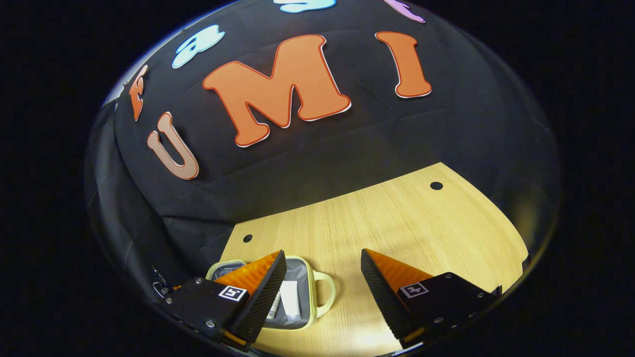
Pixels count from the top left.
Input: From where this photo was taken, how far away is the white tube located at (290,299)? (in inches)
Output: 13
Input: What distance separates the wooden table located at (397,224) from the camera? (in inches)
Output: 18
Input: From the camera, how far is the small pale-yellow suitcase located at (312,291)? (in inches)
Output: 12
Input: Tell me the distance from the viewpoint to the surface at (374,152). (in inches)
Output: 22
Input: Based on this photo, what's the distance between the small pale-yellow suitcase located at (312,291) and the white tube located at (290,299)? (in inches)
Output: 4
